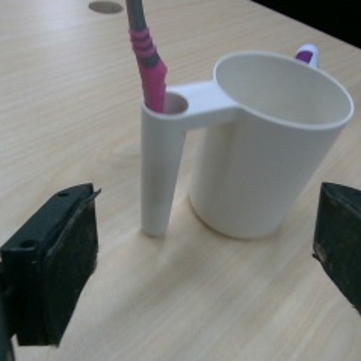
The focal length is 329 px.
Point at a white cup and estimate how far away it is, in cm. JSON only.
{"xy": [261, 141], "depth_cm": 16.0}
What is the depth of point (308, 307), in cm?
19.5
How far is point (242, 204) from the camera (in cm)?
19.8
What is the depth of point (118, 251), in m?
0.20
